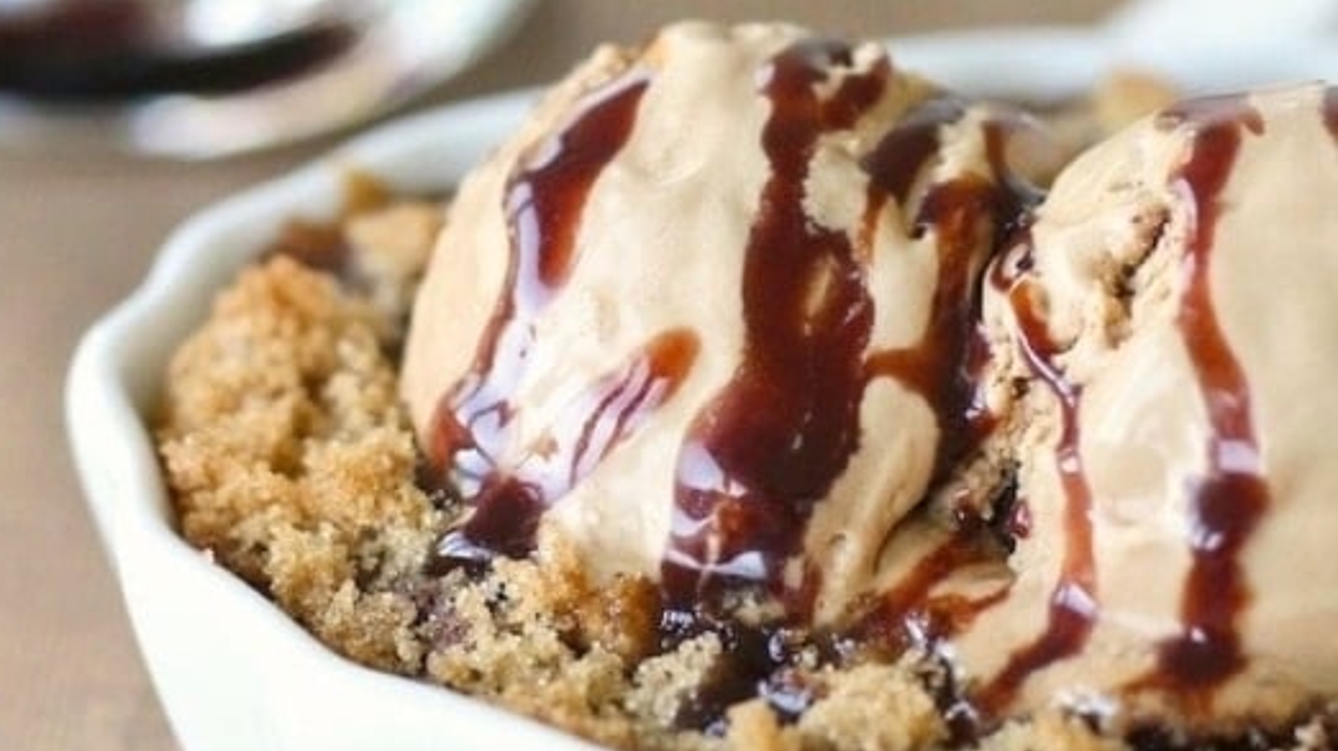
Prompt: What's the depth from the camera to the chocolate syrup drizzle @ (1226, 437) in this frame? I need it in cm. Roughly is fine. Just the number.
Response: 37

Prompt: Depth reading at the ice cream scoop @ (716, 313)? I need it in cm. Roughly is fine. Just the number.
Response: 39

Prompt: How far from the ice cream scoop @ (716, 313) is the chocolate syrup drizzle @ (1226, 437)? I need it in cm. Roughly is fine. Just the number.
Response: 4

